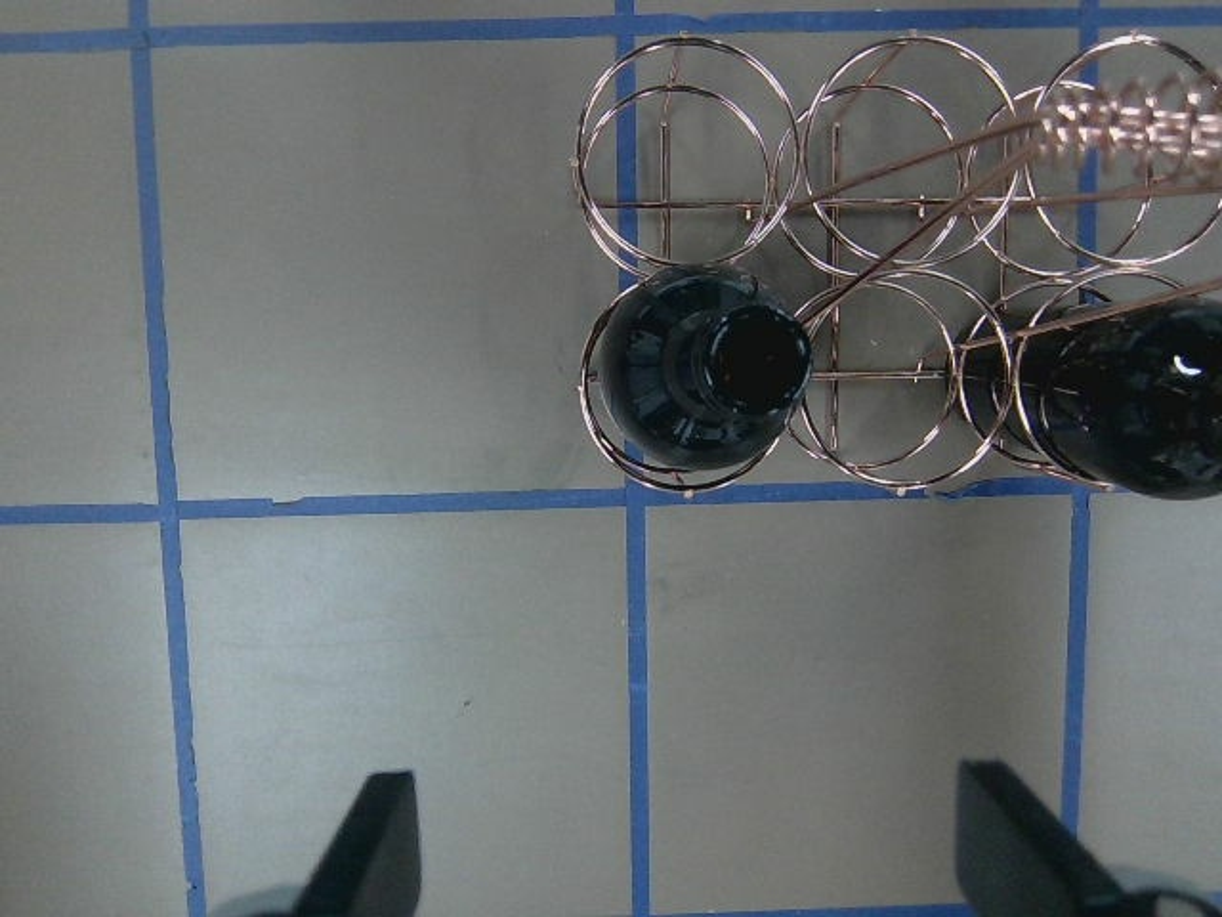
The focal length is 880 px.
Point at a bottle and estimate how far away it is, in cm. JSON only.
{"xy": [701, 352], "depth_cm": 20.8}
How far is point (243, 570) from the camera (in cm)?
46.6
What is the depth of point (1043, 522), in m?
0.471
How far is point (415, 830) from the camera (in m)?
0.145
